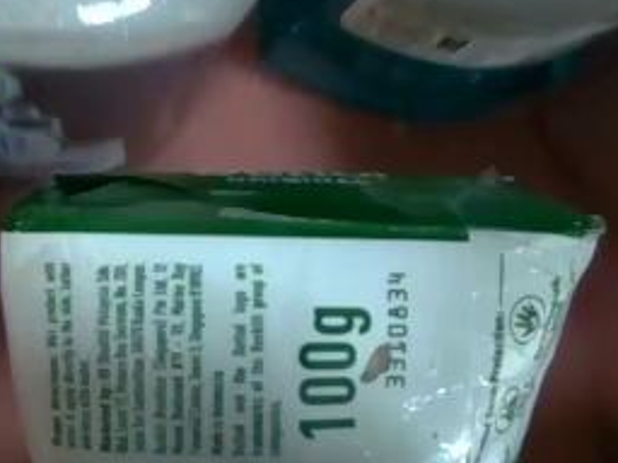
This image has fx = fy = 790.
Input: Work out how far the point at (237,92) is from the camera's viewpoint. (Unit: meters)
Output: about 0.203 meters
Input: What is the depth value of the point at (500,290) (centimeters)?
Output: about 6.8 centimeters
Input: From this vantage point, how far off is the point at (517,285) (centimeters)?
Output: about 6.8 centimeters
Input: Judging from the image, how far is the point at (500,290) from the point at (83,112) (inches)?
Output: about 3.2 inches
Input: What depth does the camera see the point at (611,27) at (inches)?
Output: about 6.4 inches
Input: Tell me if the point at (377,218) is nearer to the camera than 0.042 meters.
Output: no
